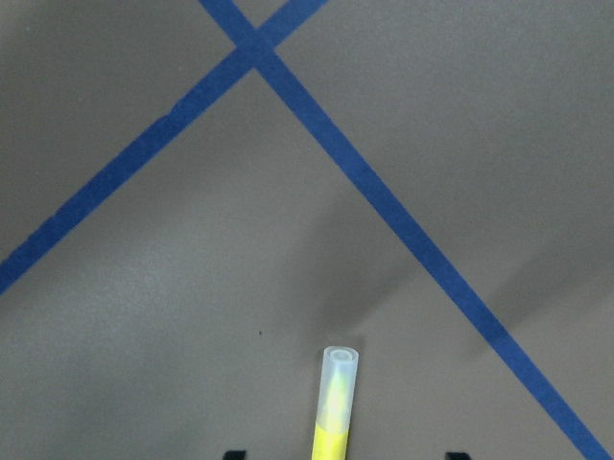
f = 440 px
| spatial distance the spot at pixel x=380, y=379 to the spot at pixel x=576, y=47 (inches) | 6.6 |
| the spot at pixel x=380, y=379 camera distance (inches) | 8.3 |
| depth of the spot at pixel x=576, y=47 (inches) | 7.1 |
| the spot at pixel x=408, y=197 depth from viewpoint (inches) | 7.6 |
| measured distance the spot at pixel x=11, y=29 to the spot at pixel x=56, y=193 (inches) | 2.6 |
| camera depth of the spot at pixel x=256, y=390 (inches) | 8.2 |
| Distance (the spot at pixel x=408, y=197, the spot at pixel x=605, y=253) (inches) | 3.7 |
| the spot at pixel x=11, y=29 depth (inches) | 6.9 |
